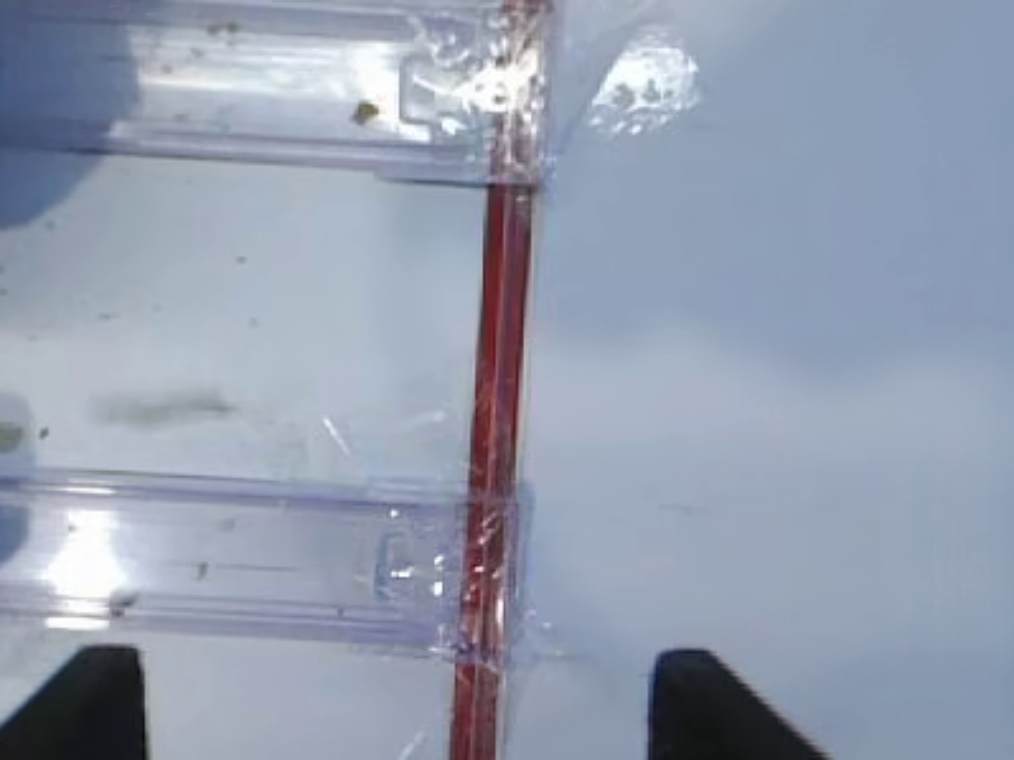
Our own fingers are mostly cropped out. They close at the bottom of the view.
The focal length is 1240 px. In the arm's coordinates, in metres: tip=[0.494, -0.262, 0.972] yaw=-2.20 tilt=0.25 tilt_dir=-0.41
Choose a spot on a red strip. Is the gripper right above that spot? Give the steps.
Red strip: pixel (499, 339)
Where the gripper would land: (434, 451)
Offset right in the picture: about 0.014 m
Offset up in the picture: about 0.025 m
Picture right, in the arm's axes = (cos(yaw), sin(yaw)) = (cos(-2.20), sin(-2.20)) = (-0.589, -0.808)
Picture up, in the arm's axes = (-sin(yaw), cos(yaw)) = (0.808, -0.589)
Move = offset right * picture right + offset up * picture up = 0.014 * (-0.589, -0.808) + 0.025 * (0.808, -0.589) = (0.012, -0.026) m
New position = tip + move = (0.494, -0.262) + (0.012, -0.026) = (0.506, -0.288) m
Distance to move = sqrt(0.012^2 + (-0.026)^2) = 0.029 m
Lined up (within 0.02 m)? 0.029 >= 0.02, so no
